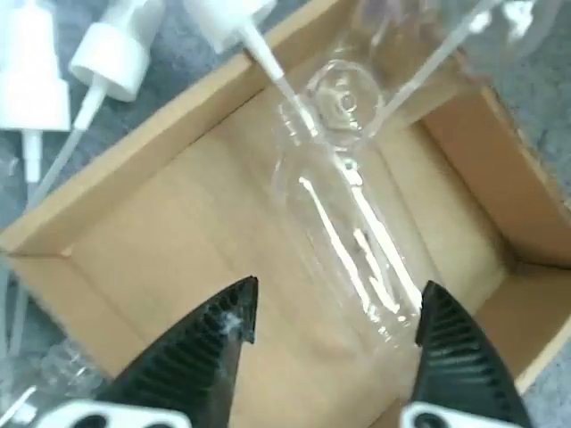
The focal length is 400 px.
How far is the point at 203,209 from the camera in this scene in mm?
160

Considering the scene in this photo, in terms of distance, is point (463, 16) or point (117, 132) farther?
point (117, 132)

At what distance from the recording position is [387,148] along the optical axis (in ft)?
0.592

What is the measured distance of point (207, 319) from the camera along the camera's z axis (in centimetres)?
10.4

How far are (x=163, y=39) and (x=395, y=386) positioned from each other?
175mm

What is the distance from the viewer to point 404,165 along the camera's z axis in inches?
7.18

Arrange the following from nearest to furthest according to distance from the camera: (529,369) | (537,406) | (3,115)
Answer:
(3,115) < (529,369) < (537,406)

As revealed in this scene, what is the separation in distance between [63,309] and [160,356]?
46 mm

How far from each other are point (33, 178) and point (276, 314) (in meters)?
0.103

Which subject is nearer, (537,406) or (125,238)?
(125,238)

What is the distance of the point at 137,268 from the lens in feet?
0.503

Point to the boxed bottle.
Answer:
(352, 232)

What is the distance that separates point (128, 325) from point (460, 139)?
0.153 meters

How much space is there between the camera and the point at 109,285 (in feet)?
0.495

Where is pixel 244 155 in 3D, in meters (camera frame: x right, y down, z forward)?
(-0.021, -0.024, 0.165)

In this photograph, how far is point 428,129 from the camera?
18.2cm

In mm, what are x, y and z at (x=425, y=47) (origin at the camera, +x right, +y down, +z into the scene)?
(35, -45, 108)

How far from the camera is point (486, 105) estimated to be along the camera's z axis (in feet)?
0.496
